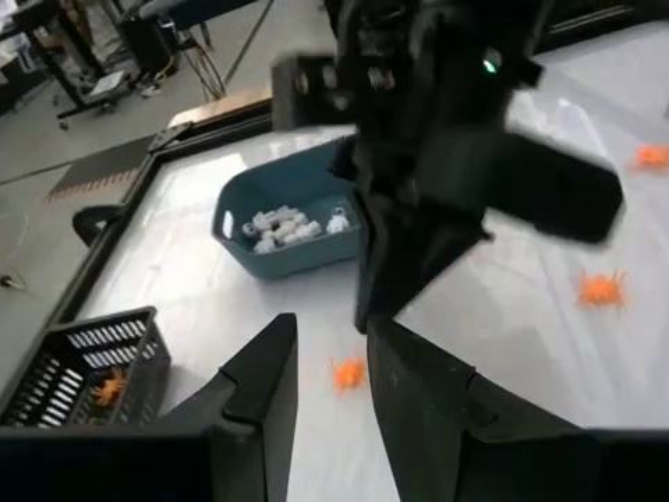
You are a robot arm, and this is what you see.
Measure how far the orange spider at (600, 287) is from the gripper's fingertips. [inches]
=> roughly 9.6 in
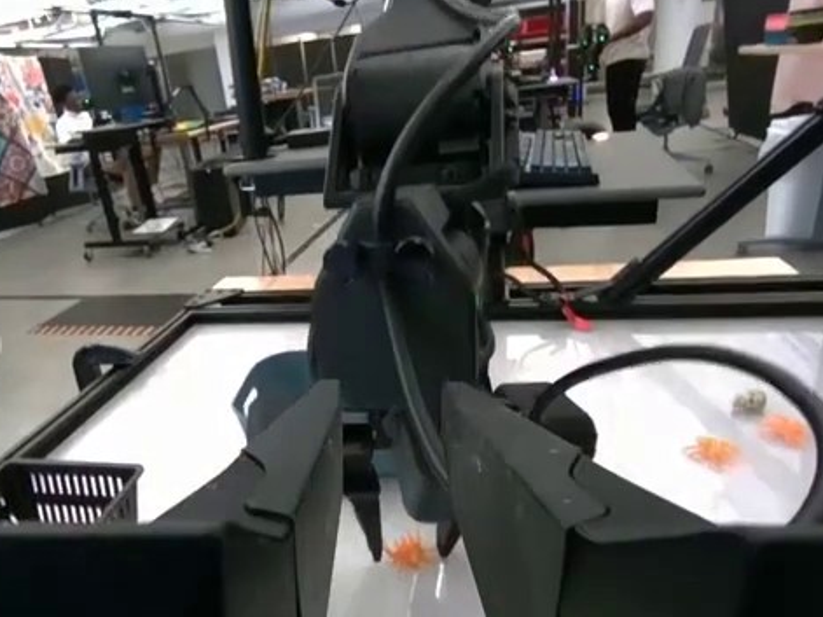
Measure how far the orange spider at (712, 451) is from the gripper's fingertips. [inches]
=> roughly 15.0 in
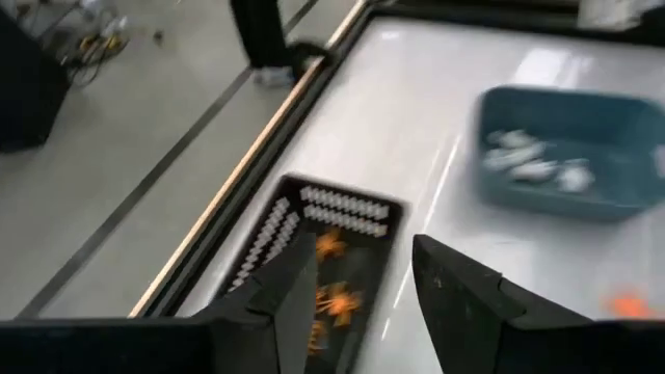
Measure how far the orange spider at (343, 302) is from the gripper's fingertips. [inches]
=> roughly 6.9 in
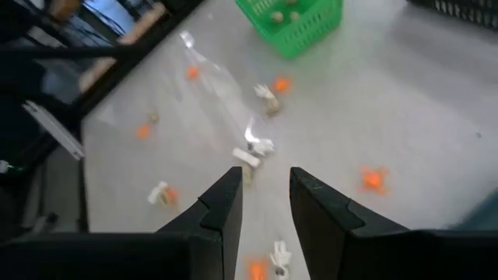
Measure how far the tiny white plastic skeleton at (281, 257) is from the gripper's fingertips. [inches]
=> roughly 6.6 in
